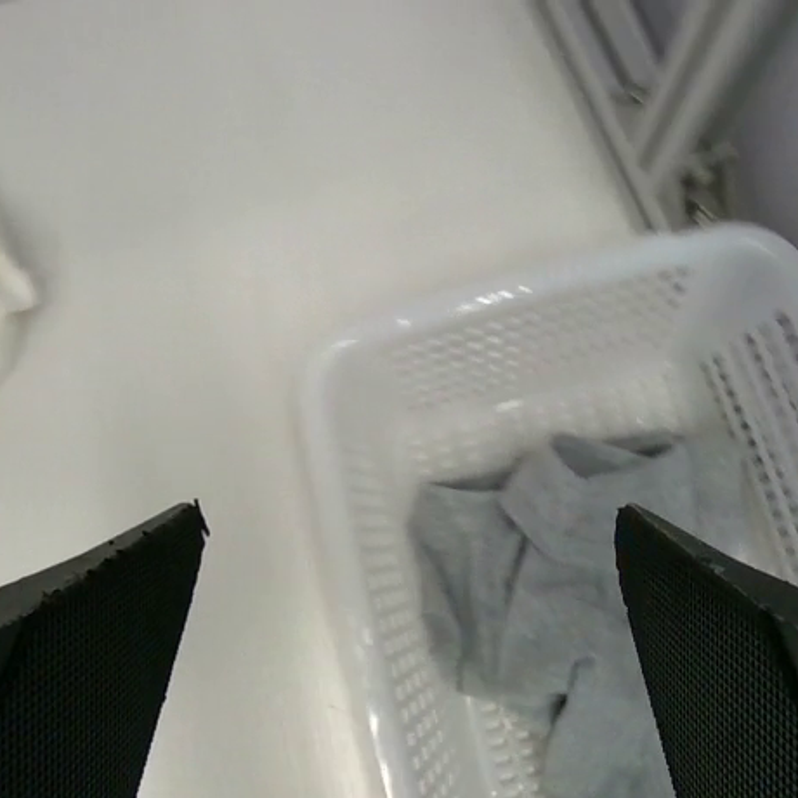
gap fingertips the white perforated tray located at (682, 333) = 31cm
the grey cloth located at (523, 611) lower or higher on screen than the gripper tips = lower
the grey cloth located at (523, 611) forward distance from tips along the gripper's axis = 6cm
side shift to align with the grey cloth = 5cm to the right
